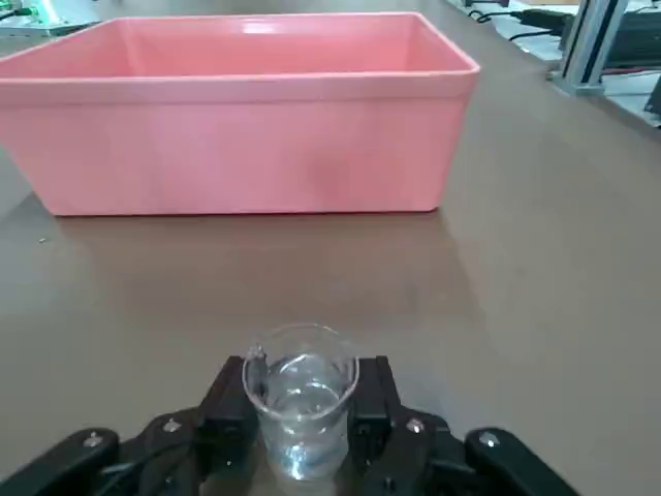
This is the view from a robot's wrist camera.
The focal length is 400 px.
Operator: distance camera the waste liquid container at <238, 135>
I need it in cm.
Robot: 25.6 cm
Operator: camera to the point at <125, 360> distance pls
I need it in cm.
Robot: 20.0 cm
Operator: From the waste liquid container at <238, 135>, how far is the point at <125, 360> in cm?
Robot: 14.7 cm
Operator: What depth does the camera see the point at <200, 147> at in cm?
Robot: 26.2 cm
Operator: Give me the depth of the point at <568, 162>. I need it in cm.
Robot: 36.8 cm
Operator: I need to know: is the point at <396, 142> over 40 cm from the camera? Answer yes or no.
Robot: No
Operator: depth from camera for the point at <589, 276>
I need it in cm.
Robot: 24.4 cm
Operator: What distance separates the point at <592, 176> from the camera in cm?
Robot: 34.6 cm
